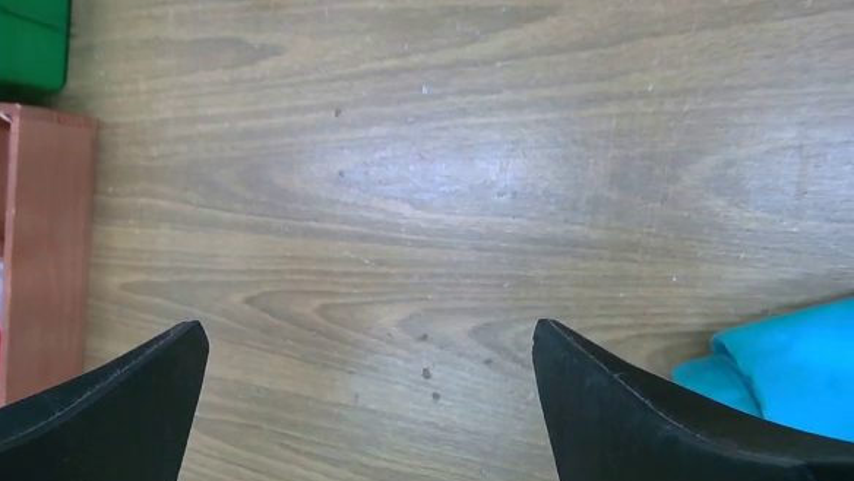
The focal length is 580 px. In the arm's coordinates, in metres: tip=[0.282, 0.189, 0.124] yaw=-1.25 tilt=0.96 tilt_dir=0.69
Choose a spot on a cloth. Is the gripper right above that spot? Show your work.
Cloth: pixel (784, 367)
Where the gripper would land: (494, 305)
Offset right in the image ≈ 0.100 m
Offset up in the image ≈ -0.013 m
Image right, in the arm's axes = (cos(yaw), sin(yaw)) = (cos(-1.25), sin(-1.25)) = (0.315, -0.949)
Image up, in the arm's axes = (-sin(yaw), cos(yaw)) = (0.949, 0.315)
Move = offset right × image right + offset up × image up = 0.100 × (0.315, -0.949) + (-0.013) × (0.949, 0.315) = (0.019, -0.099) m
Target = tip + move = (0.282, 0.189) + (0.019, -0.099) = (0.301, 0.090) m
Distance to move = √(0.019² + (-0.099)²) = 0.101 m
Lined up (within 0.02 m)? 0.101 ≥ 0.02, so no
